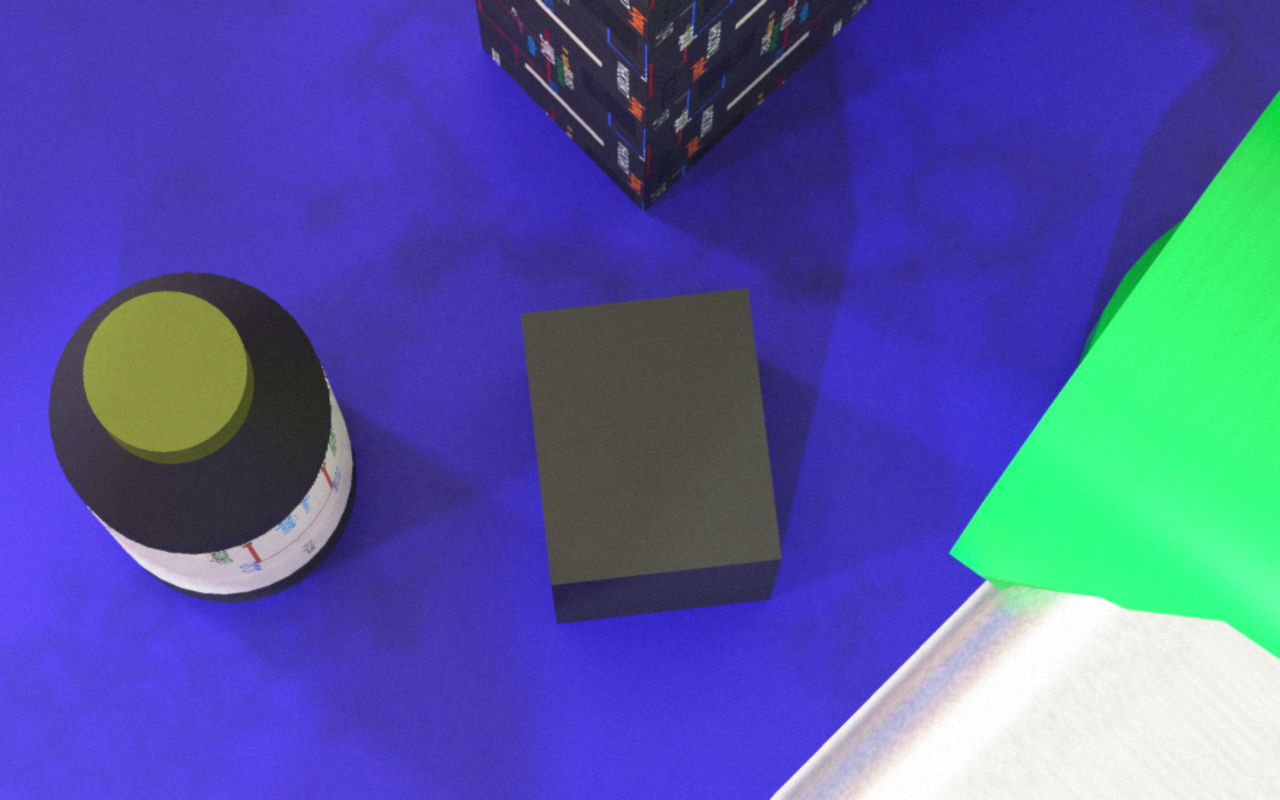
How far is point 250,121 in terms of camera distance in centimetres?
81.9

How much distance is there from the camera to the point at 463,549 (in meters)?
0.802

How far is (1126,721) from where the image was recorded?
450 mm

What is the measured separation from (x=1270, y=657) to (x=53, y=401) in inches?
13.11

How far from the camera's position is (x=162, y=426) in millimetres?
685

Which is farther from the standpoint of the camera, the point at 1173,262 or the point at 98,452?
the point at 98,452

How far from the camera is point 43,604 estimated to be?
799mm

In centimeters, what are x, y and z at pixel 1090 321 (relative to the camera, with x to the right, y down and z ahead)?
(9.7, -1.7, 81.2)

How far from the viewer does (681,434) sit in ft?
2.445

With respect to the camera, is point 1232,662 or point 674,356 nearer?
point 1232,662

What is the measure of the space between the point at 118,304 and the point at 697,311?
0.379ft

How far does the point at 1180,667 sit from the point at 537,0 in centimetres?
31.8

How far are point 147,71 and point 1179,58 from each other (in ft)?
0.741

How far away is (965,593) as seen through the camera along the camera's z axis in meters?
0.800

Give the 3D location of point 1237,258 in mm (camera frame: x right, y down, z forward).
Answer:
(70, -17, 441)

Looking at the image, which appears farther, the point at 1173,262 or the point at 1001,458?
the point at 1001,458

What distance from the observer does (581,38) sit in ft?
2.393
